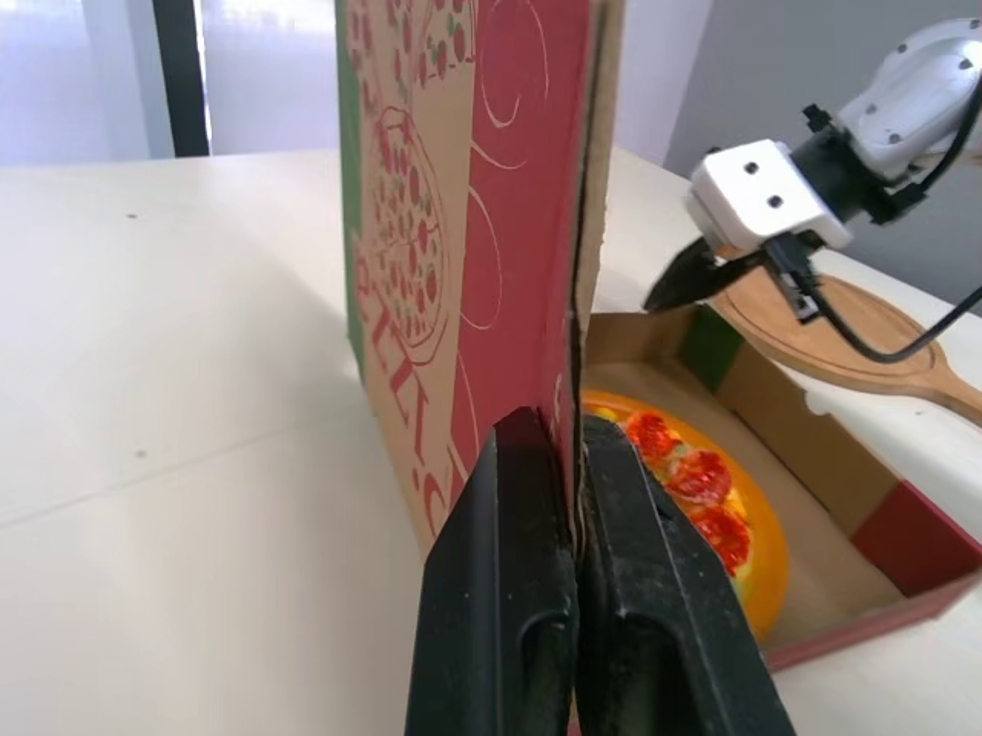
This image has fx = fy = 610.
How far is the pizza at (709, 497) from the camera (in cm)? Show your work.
True size ≈ 11.6 cm
Edge pixels: (635, 401), (784, 594)
Size in pixels = √((784 - 635)² + (594 - 401)²) = 244 px
Distance = focal length · true size / size in pixels = 610 · 11.6 / 244 = 29.0 cm
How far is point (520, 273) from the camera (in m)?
0.106
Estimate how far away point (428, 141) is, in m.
0.149
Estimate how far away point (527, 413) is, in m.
0.090
